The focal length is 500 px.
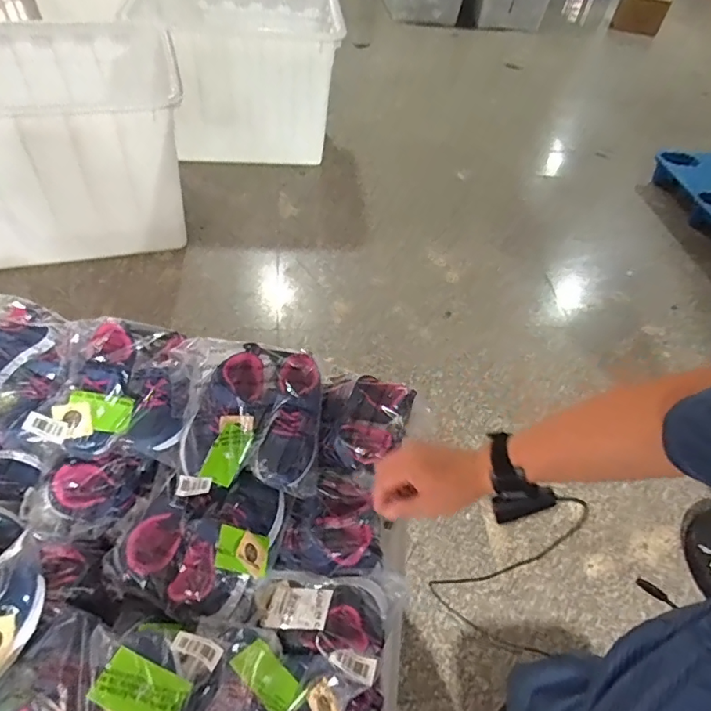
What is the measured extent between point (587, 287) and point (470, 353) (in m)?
0.80

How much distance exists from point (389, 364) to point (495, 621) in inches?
35.08

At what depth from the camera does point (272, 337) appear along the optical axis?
185.6cm

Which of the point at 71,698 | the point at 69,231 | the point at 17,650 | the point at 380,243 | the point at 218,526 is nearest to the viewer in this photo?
the point at 71,698

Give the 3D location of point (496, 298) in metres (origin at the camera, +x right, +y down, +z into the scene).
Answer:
(0.611, -0.245, 2.153)

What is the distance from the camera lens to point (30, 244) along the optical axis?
6.075 feet

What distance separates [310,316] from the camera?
6.411 ft

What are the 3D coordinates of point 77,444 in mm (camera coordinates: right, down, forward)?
(-366, 117, 655)

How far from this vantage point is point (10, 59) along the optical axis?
6.137 feet

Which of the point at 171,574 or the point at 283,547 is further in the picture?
the point at 283,547

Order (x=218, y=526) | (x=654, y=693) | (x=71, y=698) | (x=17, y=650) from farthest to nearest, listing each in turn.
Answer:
(x=218, y=526) > (x=17, y=650) > (x=71, y=698) > (x=654, y=693)

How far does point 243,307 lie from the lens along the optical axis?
196.5cm

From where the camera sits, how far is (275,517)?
26.45 inches

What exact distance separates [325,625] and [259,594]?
0.10m

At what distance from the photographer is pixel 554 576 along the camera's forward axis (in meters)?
1.39

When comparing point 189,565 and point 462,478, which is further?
point 189,565

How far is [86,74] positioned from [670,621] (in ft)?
8.10

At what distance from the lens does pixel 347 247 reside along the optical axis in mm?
2201

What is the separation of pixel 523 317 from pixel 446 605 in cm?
127.1

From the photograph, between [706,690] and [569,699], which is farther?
[569,699]

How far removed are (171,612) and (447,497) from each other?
350mm

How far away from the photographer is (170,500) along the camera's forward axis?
0.64m

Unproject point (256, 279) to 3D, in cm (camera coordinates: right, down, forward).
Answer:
(-42.1, -32.1, 211.6)
